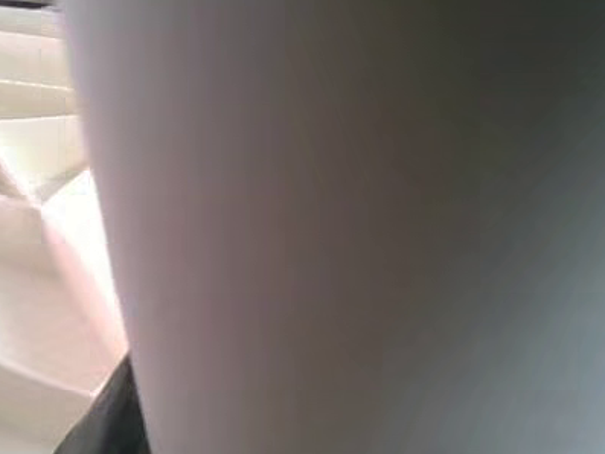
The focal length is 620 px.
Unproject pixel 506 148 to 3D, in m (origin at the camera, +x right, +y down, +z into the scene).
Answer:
(0.014, -0.005, 0.044)

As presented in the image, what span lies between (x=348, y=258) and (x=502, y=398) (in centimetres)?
1.8

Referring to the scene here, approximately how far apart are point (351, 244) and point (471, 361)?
0.57 inches

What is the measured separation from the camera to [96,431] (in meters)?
0.06

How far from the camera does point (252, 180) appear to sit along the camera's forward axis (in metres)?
0.05

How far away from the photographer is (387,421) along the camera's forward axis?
53 millimetres

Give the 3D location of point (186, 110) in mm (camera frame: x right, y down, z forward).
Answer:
(-9, -9, 49)

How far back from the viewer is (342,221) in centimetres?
4.7

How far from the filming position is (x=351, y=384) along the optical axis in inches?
2.07

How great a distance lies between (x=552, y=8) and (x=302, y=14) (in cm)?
1.6

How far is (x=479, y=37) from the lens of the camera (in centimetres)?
4.2

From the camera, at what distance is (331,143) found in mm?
45

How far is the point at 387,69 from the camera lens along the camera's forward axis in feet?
0.14

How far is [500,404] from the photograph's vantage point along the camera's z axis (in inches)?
2.06

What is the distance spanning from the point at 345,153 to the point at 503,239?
0.045 feet

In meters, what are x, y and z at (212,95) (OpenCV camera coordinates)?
(-0.007, -0.010, 0.047)
